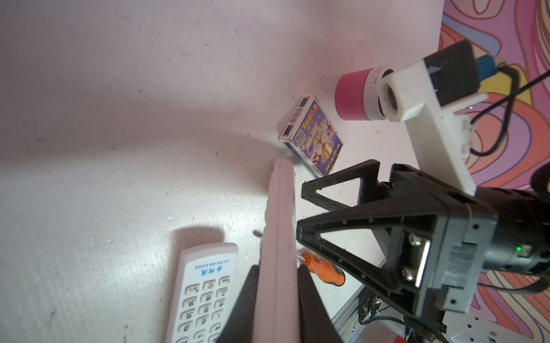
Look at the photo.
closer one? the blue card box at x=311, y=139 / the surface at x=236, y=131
the surface at x=236, y=131
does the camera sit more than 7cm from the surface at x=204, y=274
yes
